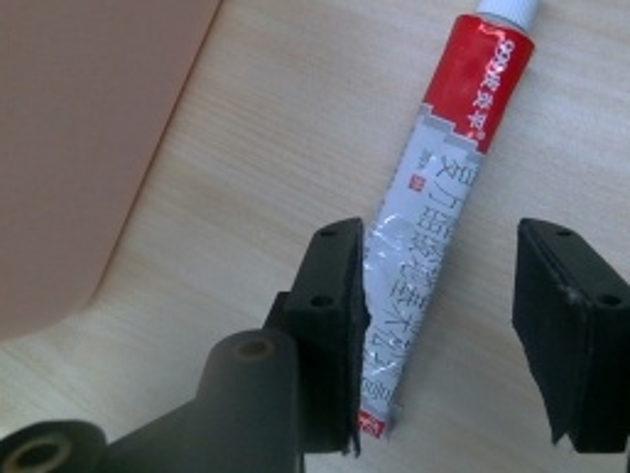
[INFO] camera depth of the tube at pixel (452, 158): 5.0 in
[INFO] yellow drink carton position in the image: not in view
[INFO] camera-to-point (165, 432) distance: 2.6 in
